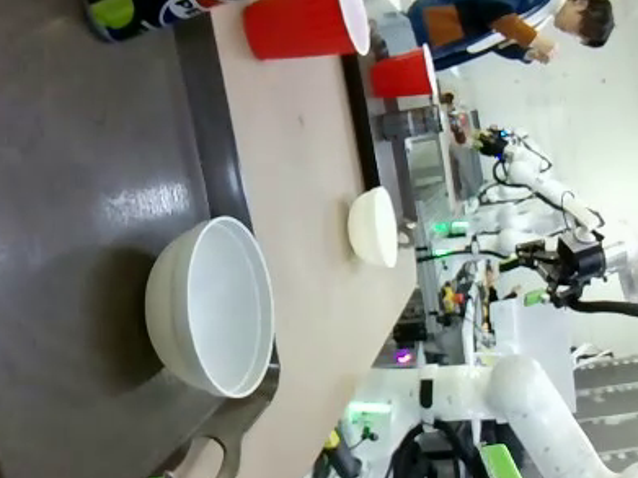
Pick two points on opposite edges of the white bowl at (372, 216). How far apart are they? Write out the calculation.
Physical span ≈ 9.9 cm
Edges: (372, 190), (372, 263)
Apparent span = 263 − 190 = 73 px
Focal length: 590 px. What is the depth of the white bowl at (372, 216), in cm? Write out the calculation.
Distance from the camera = focal length × physical span ÷ apparent span = 590 × 9.9 ÷ 73 = 80.0 cm
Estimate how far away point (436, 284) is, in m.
2.668
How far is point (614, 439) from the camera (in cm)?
386.3
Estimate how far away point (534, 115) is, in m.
4.845
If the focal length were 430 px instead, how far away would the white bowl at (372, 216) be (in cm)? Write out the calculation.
Distance from the camera = focal length × physical span ÷ apparent span = 430 × 9.9 ÷ 73 = 58.3 cm
